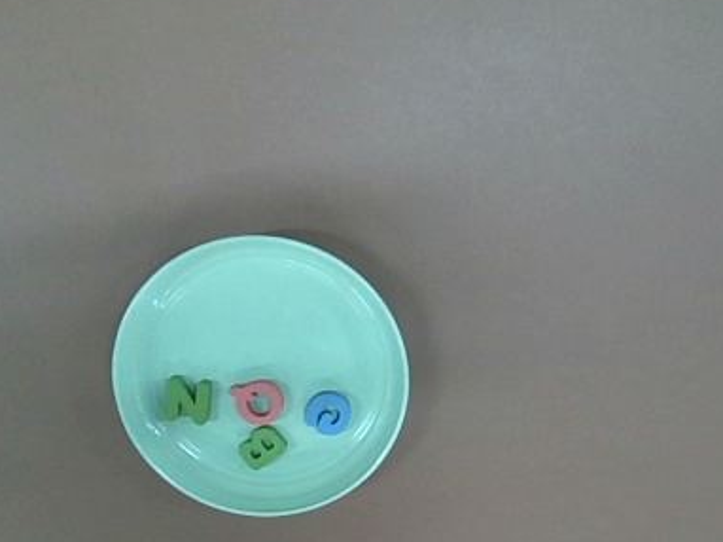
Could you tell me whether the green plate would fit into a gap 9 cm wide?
no
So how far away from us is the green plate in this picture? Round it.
50 cm
